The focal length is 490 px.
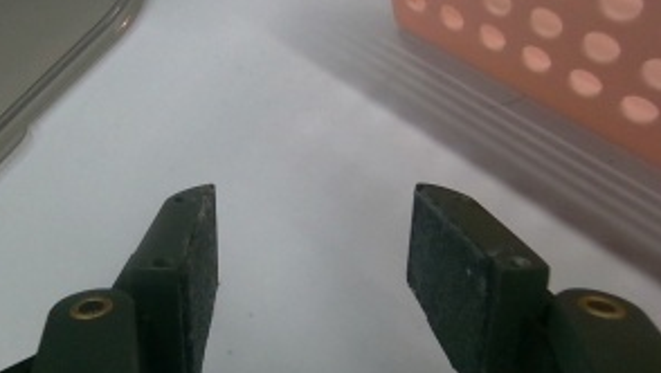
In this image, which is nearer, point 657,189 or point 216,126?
point 657,189

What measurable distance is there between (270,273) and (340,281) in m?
0.02

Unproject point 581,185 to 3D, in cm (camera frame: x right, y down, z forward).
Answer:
(7.5, 0.0, 15.8)

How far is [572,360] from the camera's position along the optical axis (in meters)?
0.06

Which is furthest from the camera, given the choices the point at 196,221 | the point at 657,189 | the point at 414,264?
the point at 657,189

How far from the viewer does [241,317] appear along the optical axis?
157mm

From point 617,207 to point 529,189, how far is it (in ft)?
0.08

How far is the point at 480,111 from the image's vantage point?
0.572 ft

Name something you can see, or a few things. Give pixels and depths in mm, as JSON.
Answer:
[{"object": "pink basket", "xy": [587, 30], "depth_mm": 130}]

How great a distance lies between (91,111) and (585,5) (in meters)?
0.19

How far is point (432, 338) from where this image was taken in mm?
146

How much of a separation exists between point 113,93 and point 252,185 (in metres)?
0.09

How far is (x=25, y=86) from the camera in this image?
21.8 cm

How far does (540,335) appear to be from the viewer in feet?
0.24

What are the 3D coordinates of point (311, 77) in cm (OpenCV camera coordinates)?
(-0.8, -4.3, 19.4)

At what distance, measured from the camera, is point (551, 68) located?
0.15 m

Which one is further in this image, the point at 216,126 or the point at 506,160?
the point at 216,126

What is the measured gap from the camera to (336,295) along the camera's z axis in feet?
0.51
